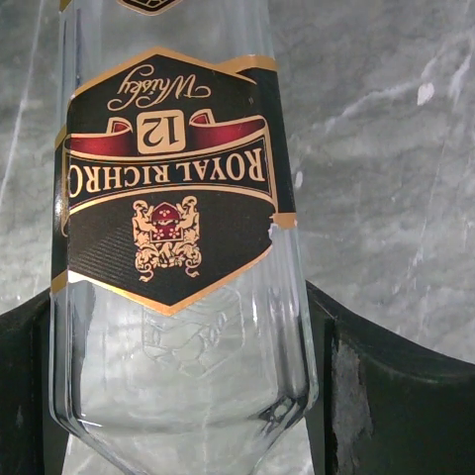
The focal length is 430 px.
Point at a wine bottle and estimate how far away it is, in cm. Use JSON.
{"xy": [185, 385], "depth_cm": 9.6}
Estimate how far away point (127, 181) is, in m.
0.11
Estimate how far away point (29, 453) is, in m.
0.10
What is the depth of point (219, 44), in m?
0.12
